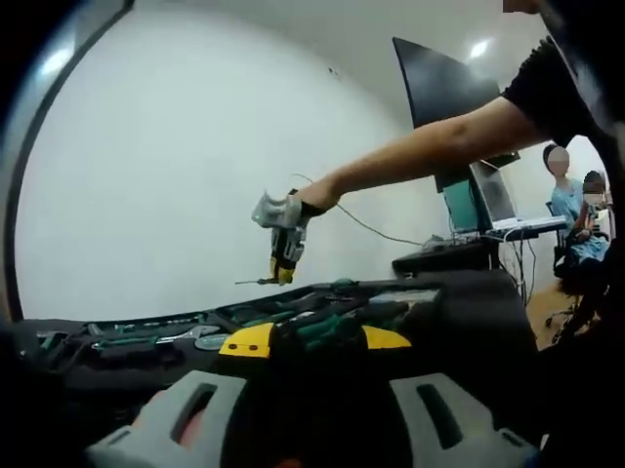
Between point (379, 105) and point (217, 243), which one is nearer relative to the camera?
point (217, 243)

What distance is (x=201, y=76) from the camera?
57.7cm

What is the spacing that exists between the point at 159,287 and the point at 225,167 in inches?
17.67

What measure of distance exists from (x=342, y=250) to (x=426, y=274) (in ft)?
2.205

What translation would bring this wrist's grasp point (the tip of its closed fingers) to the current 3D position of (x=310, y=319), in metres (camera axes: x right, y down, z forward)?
(-0.008, 0.075, 0.162)

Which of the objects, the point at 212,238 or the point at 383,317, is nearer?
the point at 383,317

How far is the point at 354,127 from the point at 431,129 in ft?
3.887

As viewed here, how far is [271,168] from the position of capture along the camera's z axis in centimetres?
78.3

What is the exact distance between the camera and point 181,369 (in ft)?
0.401

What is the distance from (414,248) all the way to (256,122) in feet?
5.004

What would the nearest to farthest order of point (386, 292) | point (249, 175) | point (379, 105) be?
point (386, 292) < point (249, 175) < point (379, 105)

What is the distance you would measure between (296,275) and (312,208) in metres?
0.450

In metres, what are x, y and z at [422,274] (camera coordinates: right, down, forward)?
(0.708, 0.273, 1.252)

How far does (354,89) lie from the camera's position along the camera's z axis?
1452 mm

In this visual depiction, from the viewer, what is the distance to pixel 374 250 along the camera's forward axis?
1207 millimetres

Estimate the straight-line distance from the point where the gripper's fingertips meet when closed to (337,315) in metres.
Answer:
0.179

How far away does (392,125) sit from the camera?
1818mm

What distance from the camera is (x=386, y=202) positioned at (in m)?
1.394

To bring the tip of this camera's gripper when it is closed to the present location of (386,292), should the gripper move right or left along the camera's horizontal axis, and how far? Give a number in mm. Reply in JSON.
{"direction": "right", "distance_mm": 133}

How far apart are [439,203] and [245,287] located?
2729 millimetres

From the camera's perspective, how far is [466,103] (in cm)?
43.6

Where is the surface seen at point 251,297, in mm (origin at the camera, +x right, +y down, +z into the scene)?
(-218, 212, 641)

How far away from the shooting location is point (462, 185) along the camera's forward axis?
86.6 centimetres

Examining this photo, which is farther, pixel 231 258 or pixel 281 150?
pixel 281 150

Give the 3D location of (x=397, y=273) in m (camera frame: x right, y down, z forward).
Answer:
(0.588, 0.288, 1.413)

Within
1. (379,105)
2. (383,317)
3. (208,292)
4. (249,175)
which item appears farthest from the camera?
(379,105)

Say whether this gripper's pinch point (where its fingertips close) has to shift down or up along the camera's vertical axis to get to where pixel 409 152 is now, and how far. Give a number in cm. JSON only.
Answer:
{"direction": "up", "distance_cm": 18.0}
